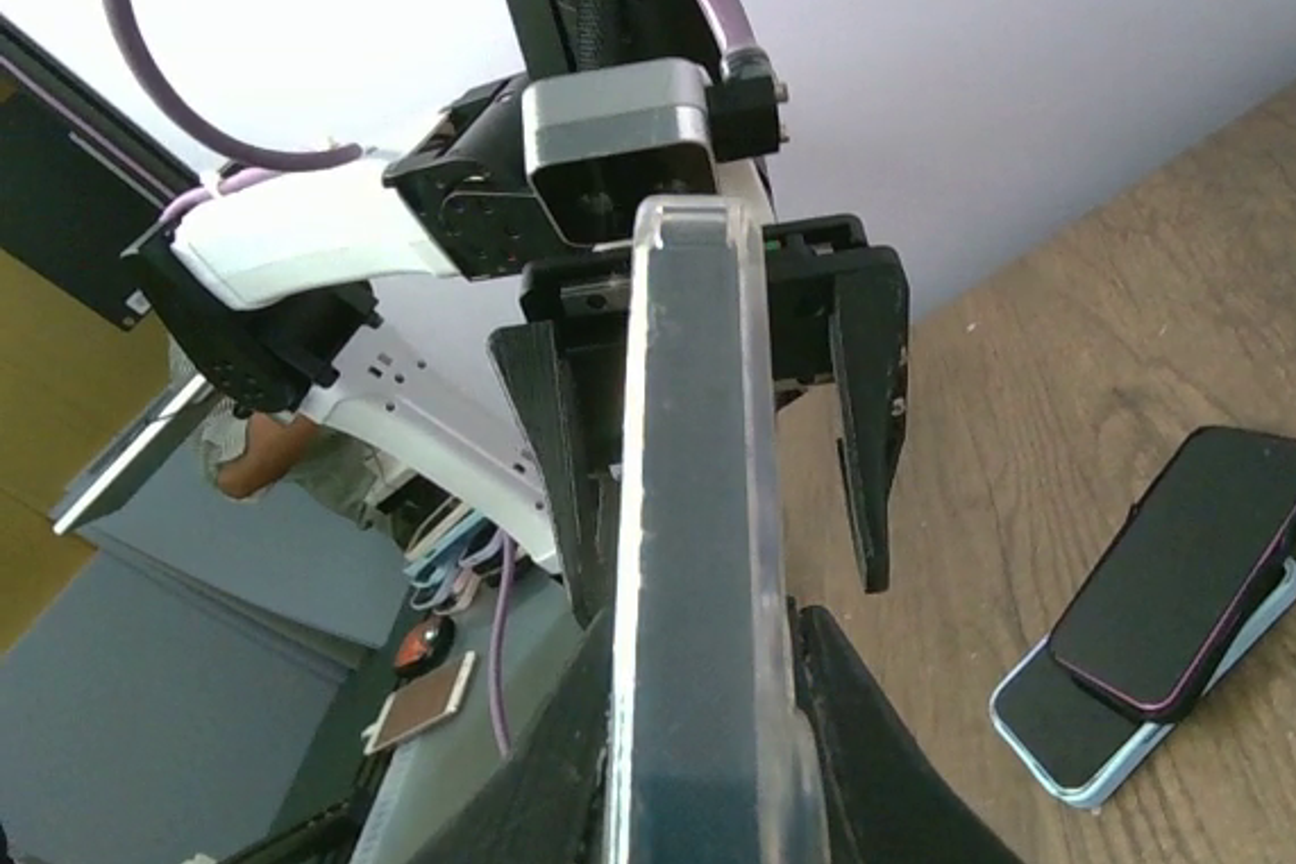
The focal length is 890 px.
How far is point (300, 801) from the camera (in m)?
3.033
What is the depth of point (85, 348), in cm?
325.4
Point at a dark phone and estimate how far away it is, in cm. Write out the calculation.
Pixel: (1192, 570)
Edge pixels: (1102, 698), (1277, 435)
Apparent size = √((1277 - 1102)² + (698 - 435)²) = 316 px
Physical size ≈ 15.3 cm
Depth = focal length · physical size / apparent size = 890 · 15.3 / 316 = 43.1 cm
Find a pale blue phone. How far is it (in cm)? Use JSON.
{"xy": [1090, 740], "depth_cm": 40.2}
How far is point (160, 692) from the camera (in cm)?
312.1
